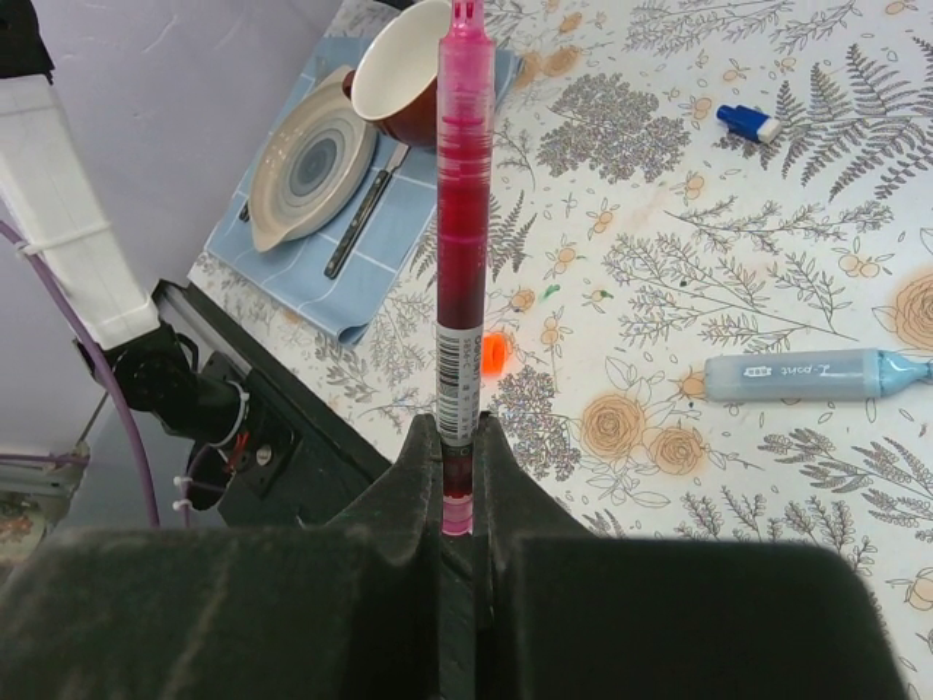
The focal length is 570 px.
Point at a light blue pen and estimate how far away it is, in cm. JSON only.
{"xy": [840, 375], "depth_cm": 27.2}
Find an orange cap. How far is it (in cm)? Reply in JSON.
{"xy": [493, 363], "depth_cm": 40.2}
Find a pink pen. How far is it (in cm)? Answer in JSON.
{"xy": [468, 51], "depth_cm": 8.8}
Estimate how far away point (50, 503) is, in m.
0.749
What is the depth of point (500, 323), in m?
0.418
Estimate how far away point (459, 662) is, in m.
0.354
